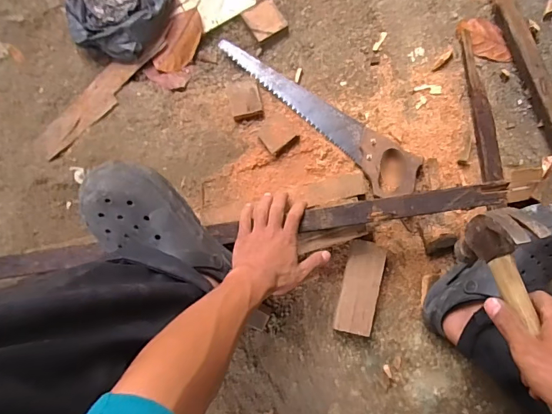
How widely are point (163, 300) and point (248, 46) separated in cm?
49.7

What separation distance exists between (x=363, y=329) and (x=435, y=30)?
53.6 centimetres

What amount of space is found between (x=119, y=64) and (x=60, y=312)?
1.670 ft

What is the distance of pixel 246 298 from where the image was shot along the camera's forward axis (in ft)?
1.504

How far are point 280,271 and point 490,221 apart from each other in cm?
27.4

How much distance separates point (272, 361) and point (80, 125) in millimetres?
505

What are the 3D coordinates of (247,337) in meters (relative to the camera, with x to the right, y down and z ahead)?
(-0.042, 0.216, 0.713)

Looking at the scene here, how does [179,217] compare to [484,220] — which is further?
[179,217]

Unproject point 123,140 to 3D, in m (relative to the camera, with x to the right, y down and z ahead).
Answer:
(-0.246, -0.111, 0.764)

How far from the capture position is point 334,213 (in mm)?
610

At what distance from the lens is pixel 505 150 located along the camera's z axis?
27.62 inches

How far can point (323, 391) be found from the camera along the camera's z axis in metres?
0.694

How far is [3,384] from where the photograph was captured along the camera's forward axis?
303 millimetres

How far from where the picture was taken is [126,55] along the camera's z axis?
747mm

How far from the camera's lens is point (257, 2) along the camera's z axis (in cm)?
77.0

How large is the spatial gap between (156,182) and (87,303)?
0.198 meters

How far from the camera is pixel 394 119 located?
0.720 metres

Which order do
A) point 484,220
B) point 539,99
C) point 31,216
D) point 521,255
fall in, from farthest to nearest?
point 31,216 → point 539,99 → point 521,255 → point 484,220

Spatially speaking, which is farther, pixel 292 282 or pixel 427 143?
pixel 427 143

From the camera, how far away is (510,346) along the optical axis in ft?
1.149

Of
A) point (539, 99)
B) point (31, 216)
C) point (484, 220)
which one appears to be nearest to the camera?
point (484, 220)

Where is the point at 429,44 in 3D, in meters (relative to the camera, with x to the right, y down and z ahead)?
(0.277, -0.291, 0.724)

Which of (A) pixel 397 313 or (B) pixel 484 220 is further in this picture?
(A) pixel 397 313
